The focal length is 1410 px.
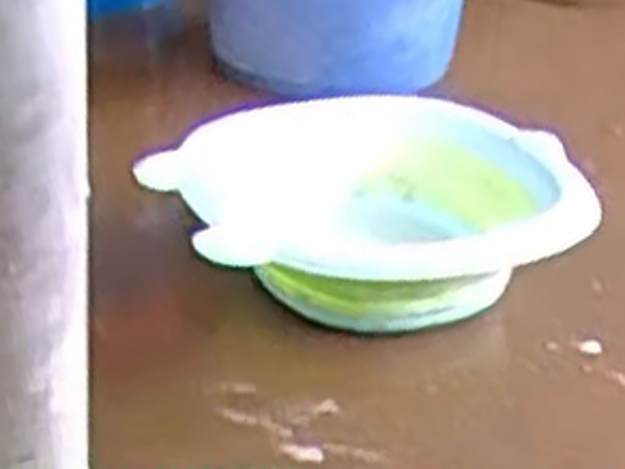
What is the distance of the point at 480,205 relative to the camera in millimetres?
1101

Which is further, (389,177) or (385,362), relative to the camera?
(389,177)

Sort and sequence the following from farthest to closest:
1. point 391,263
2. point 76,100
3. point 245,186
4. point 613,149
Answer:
1. point 613,149
2. point 245,186
3. point 391,263
4. point 76,100

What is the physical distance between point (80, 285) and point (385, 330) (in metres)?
0.472

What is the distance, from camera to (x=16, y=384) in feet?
1.559

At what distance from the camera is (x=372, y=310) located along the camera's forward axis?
934 millimetres

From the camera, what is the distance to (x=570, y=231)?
0.930m

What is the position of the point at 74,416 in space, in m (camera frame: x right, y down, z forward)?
(-0.086, 0.066, 0.504)

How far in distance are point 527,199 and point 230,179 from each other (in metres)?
0.241

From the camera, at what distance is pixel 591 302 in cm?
102.7

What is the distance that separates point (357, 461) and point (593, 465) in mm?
137

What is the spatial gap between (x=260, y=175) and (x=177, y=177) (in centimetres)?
7.3

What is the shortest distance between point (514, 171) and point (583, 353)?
181mm

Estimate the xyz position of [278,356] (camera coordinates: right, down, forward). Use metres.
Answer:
(-0.023, 0.081, 0.932)

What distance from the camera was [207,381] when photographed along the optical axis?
2.961 feet

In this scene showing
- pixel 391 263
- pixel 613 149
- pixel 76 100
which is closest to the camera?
pixel 76 100

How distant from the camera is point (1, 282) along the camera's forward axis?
1.497 ft

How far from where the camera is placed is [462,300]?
95.9cm

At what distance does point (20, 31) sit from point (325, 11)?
874 mm

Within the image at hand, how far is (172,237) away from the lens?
994mm

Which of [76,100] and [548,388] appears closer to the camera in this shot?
[76,100]

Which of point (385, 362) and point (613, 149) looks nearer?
point (385, 362)

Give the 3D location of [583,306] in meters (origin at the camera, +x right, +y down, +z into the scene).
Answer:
(0.195, 0.052, 1.021)
